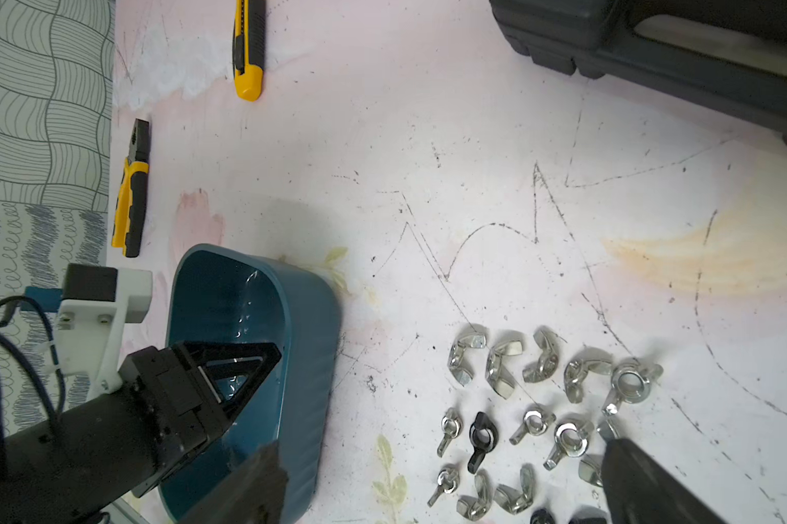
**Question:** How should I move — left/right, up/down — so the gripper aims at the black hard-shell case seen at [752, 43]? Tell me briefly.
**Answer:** Roughly 16.0 cm to the right and 10.4 cm up.

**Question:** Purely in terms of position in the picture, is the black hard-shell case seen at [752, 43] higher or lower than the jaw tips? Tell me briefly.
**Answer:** The black hard-shell case seen at [752, 43] is higher in the picture.

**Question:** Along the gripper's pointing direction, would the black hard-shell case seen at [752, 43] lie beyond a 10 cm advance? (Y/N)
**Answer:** Y

